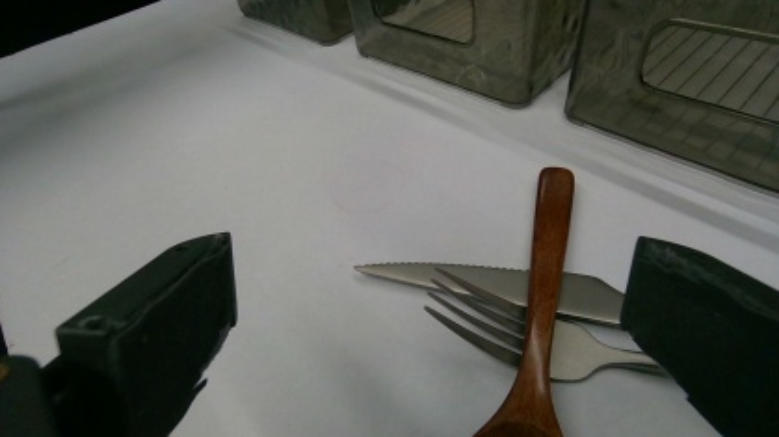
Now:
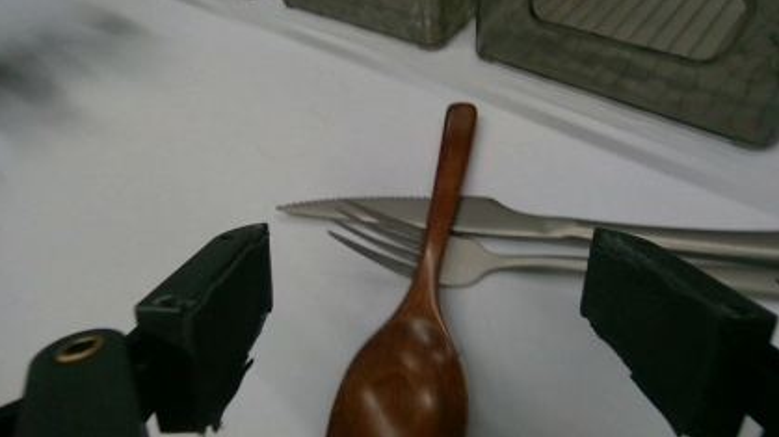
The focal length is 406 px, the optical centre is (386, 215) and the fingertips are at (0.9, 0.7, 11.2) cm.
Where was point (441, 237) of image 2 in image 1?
[548, 320]
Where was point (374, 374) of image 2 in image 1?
out of view
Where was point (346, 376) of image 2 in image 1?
out of view
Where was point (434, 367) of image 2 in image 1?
out of view
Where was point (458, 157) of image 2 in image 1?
[557, 227]
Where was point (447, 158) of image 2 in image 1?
[545, 228]
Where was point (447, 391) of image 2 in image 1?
out of view
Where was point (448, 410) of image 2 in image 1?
out of view
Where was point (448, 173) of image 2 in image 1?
[548, 245]
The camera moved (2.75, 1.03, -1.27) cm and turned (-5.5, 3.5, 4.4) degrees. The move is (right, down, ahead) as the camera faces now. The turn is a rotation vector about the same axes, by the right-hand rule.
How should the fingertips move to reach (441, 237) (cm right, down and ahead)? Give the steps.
Same point in image 1: (548, 320)
Lens distortion: small
Corrected for the turn = (548, 320) rotated by (5.5, -3.5, -4.4) degrees = (523, 266)
Parallax in x = 523 - 441 = 82 px
Pixels from centre = 523 - 386 = 137 px
Depth = (focal length * move right - pixels from centre * move ahead) / parallax = (406 * 2.75 - 137 * (-1.27)) / 82 = (1116.5 - (-173.99)) / 82 = 1290.49 / 82 = 15.7 cm
Right of the camera = (x - centre x) * depth / focal length = (441 - 386) * 15.7 / 406 = 2.1 cm
Down from the camera = (y - centre y) * depth / focal length = (237 - 215) * 15.7 / 406 = 0.9 cm
Offset = (right, down, depth) - fingertips = (2.1, 0.9, 15.7) - (0.9, 0.7, 11.2) = (1.2, 0.2, 4.5) cm
Between the fingers? no
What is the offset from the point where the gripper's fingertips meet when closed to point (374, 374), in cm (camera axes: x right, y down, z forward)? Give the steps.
Same point in image 1: out of view, so can't triangulate
Depth by eye ~ 12.8 cm
Right of the camera = (x - centre x) * depth / focal length = (374 - 386) * 12.8 / 406 = -0.4 cm
Down from the camera = (y - centre y) * depth / focal length = (374 - 215) * 12.8 / 406 = 5.0 cm
Offset = (right, down, depth) - fingertips = (-0.4, 5.0, 12.8) - (0.9, 0.7, 11.2) = (-1.3, 4.3, 1.6) cm
Between the fingers? no
